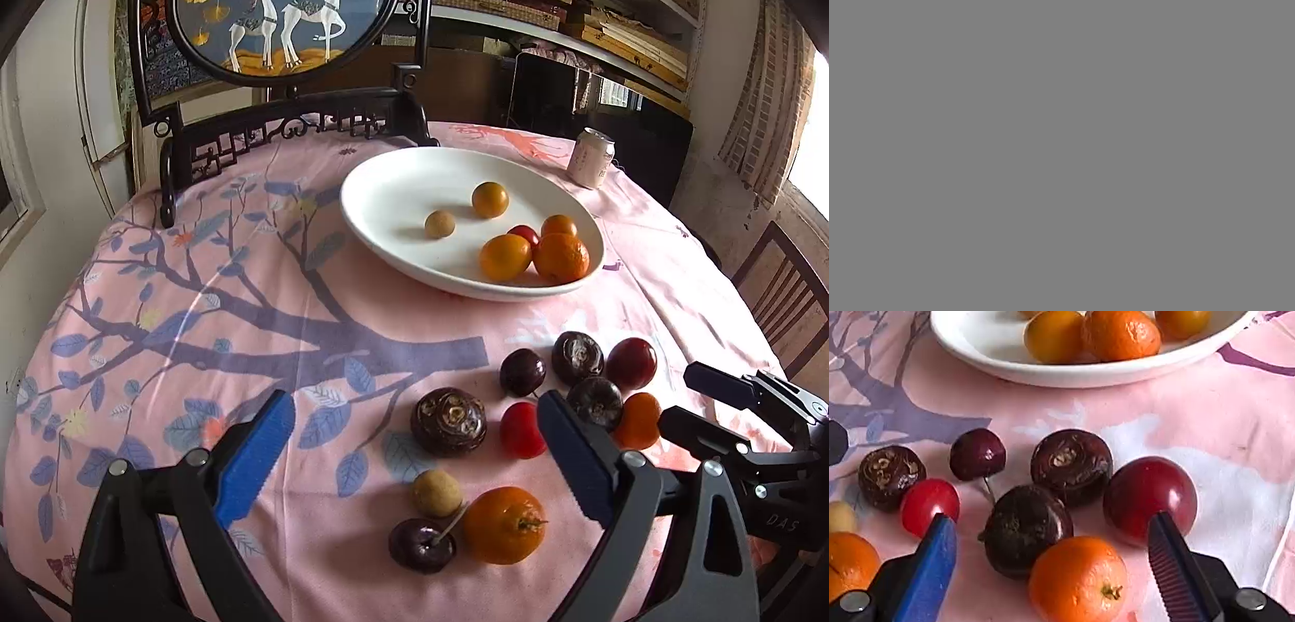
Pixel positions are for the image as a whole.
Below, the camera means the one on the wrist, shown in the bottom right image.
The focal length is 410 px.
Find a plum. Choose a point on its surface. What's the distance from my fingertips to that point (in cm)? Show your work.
Where the fingertips would meet: at (1059, 529), depth ~ 12.9 cm
Plum: at (1150, 500), depth ~ 15.4 cm
Ahead = object depth - fingertip depth = 15.4 - 12.9 = 2.5 cm
Right of the fingertips ~ 3.6 cm
Down from the fingertips ~ -0.4 cm
Straight-line distance = sqrt(ahead**2 + right**2 + down**2) = sqrt(2.5**2 + 3.6**2 + (-0.4)**2) = 4.4 cm
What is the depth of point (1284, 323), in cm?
26.0
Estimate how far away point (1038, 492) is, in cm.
17.3
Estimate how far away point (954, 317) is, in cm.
31.1
